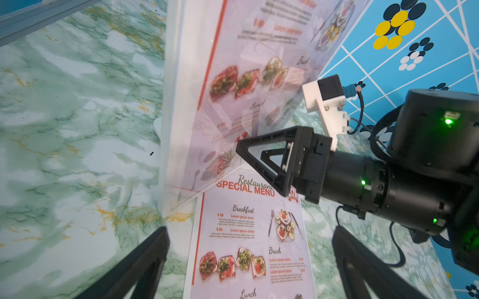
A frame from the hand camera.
TCP correction for the menu @ 248,259	right by 0.2 centimeters, then down by 16.5 centimeters
end effector approach distance the menu @ 248,259	8.1 centimeters
